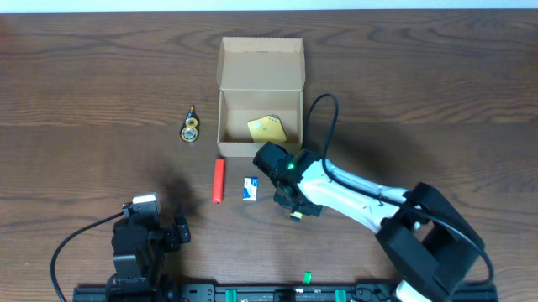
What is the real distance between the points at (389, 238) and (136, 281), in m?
0.402
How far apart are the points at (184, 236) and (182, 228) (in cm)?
2.3
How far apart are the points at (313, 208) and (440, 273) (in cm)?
35.8
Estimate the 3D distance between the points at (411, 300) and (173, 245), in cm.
44.0
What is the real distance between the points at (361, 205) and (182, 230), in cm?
39.1
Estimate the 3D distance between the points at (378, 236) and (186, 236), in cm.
43.4
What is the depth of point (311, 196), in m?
0.602
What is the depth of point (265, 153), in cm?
70.4
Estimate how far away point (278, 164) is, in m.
0.696
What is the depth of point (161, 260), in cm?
69.2
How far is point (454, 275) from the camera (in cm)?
45.4
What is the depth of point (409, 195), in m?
0.467
